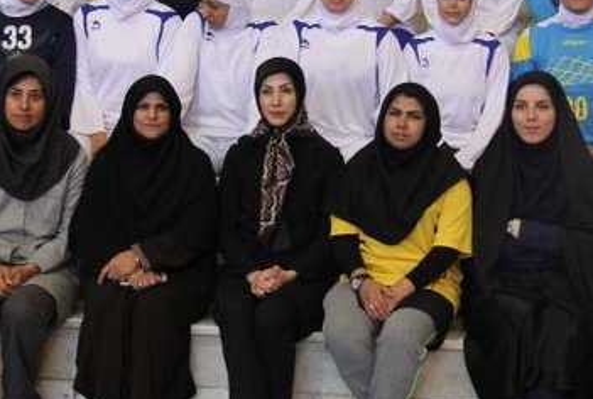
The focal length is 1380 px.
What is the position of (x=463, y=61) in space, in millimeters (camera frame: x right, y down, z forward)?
(658, -542, 5442)

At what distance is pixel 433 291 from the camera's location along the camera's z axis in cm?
462

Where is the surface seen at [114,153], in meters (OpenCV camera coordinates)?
(-0.65, -0.17, 4.92)

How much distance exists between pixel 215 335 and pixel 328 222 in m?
0.56

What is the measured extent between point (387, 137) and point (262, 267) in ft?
2.07

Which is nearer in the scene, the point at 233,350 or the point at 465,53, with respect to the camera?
the point at 233,350

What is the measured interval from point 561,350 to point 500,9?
213cm

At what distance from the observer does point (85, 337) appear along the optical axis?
4614 millimetres

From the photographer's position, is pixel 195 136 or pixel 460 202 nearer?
pixel 460 202

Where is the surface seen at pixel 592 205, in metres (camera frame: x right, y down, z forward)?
(0.98, 0.02, 4.59)

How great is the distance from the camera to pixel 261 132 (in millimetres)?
4935

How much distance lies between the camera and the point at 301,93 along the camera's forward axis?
4917 millimetres

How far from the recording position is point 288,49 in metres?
5.53

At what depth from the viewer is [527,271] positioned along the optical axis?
15.2ft

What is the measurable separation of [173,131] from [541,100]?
1293 millimetres

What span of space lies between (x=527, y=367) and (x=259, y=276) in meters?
0.96

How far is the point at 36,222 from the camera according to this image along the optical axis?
4.90 metres

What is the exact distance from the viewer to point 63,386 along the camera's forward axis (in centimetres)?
479

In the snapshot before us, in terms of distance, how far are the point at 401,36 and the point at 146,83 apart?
4.33 ft

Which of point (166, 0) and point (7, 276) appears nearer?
point (7, 276)

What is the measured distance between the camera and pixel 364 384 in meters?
4.53
